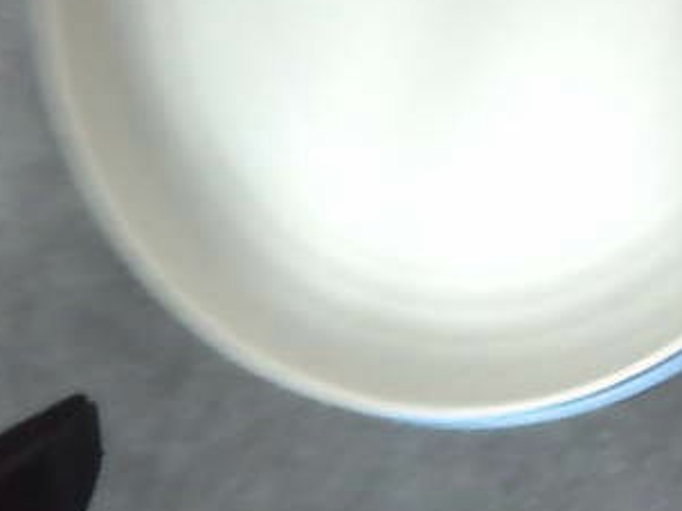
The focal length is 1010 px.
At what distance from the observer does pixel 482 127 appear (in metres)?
0.244

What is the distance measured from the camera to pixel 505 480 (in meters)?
0.250

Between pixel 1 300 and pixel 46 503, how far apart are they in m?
0.240

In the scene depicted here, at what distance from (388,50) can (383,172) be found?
31 millimetres

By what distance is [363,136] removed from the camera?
0.261 metres

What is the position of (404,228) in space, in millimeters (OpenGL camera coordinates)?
(16, 7, -256)

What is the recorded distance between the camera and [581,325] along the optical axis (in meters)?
0.225

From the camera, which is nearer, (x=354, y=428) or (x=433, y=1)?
(x=433, y=1)

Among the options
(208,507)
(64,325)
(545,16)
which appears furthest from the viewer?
(64,325)

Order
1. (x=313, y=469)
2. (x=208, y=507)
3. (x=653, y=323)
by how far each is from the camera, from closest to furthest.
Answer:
(x=653, y=323), (x=313, y=469), (x=208, y=507)

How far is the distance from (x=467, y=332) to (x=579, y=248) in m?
0.034

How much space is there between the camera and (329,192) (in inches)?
10.50

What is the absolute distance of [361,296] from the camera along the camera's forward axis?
260 mm

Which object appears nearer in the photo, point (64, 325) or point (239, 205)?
point (239, 205)

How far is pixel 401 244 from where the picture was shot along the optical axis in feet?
0.842

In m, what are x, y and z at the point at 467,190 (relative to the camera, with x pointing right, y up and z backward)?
(0.031, 0.016, -0.247)

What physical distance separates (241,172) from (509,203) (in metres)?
0.077

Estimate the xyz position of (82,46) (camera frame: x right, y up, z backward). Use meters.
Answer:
(-0.070, 0.058, -0.287)

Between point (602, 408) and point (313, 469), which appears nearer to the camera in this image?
point (602, 408)

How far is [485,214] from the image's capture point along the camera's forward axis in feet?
0.802

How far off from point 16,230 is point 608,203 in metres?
0.197

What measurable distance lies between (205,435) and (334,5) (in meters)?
0.128

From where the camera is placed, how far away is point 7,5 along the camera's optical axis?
33.5 cm
